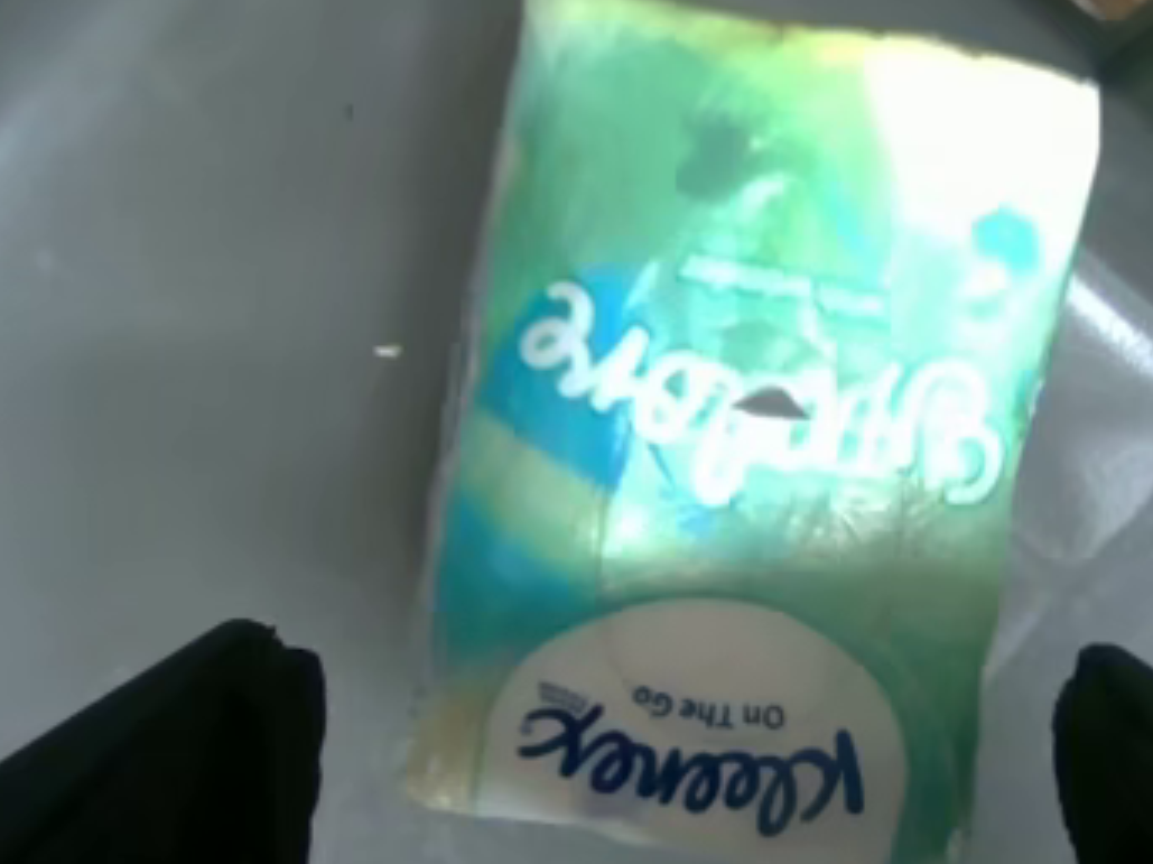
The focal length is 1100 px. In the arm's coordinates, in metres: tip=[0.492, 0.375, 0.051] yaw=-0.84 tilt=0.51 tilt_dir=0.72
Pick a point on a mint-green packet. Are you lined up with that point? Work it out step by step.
Mint-green packet: pixel (791, 196)
Where the gripper would land: (669, 687)
Gap right in the picture ≈ 0.009 m
Gap up in the picture ≈ 0.043 m
Picture right, in the arm's axes = (cos(yaw), sin(yaw)) = (cos(-0.84), sin(-0.84)) = (0.667, -0.745)
Picture up, in the arm's axes = (-sin(yaw), cos(yaw)) = (0.745, 0.667)
Move = gap right × picture right + gap up × picture up = 0.009 × (0.667, -0.745) + 0.043 × (0.745, 0.667) = (0.038, 0.022) m
New position = tip + move = (0.492, 0.375) + (0.038, 0.022) = (0.530, 0.397) m
Length of the move = √(0.038² + 0.022²) = 0.044 m
Lined up (within 0.02 m)? 0.044 ≥ 0.02, so no
